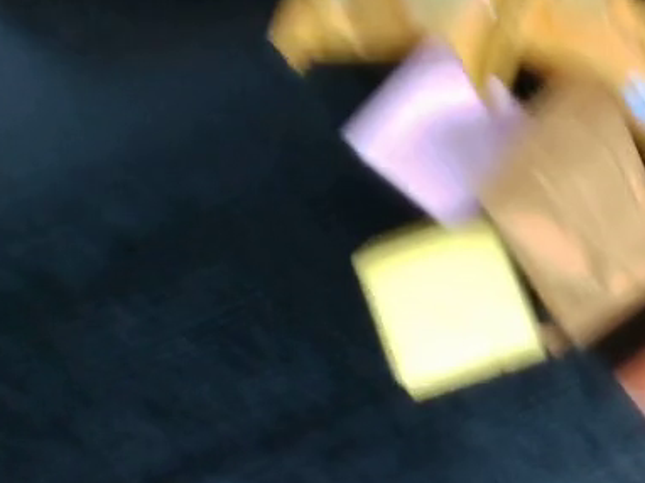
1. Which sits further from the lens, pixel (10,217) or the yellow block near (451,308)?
pixel (10,217)
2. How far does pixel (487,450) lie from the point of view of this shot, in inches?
10.7 inches
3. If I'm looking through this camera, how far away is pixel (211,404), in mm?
277 millimeters
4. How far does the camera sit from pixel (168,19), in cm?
27.8 centimeters
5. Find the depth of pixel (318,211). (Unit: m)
0.275 meters
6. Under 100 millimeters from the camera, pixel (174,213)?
no
